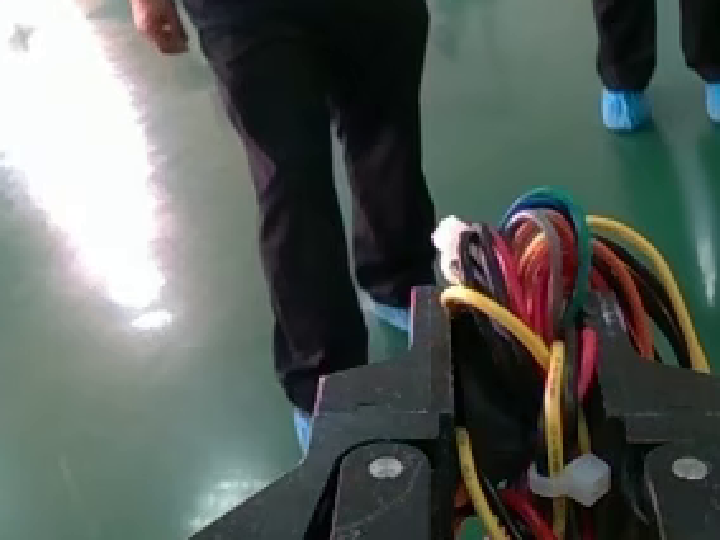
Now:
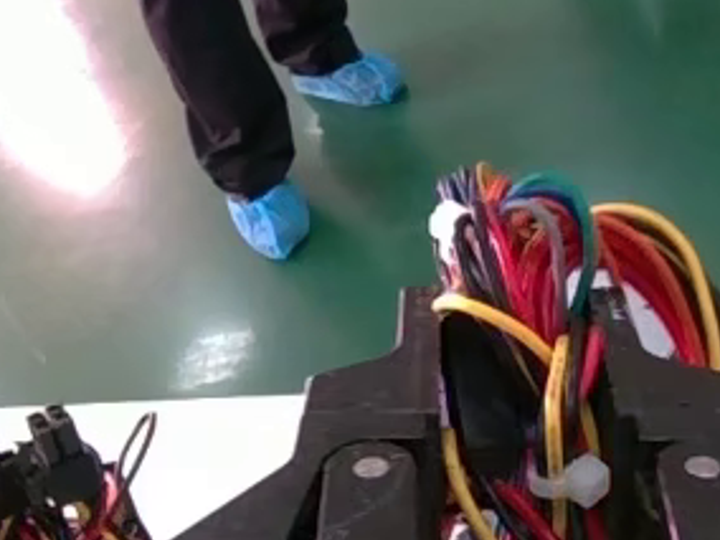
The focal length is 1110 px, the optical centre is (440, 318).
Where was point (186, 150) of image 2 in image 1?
[263, 357]
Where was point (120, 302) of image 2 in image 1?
[174, 485]
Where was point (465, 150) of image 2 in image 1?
hidden
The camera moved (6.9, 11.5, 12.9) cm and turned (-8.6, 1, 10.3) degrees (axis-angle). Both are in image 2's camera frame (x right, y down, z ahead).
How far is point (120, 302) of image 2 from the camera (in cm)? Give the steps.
Match in image 1: (174, 485)
Lens distortion: small
With the camera's turn undone = (174, 485) rotated by (8.6, -1, -10.3) degrees = (176, 364)
Parallax in y = 364 − 302 = 62 px
Pixels from centre = 364 − 318 = 46 px
Depth = (focal length × move down − pixels from centre × move ahead) / parallax = (1110 × 11.5 − 46 × 12.9) / 62 = (12765 − 593.4) / 62 = 12171.6 / 62 = 196.3 cm
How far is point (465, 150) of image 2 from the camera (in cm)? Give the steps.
Match in image 1: hidden, so can't triangulate
Depth by eye ≈ 186.4 cm
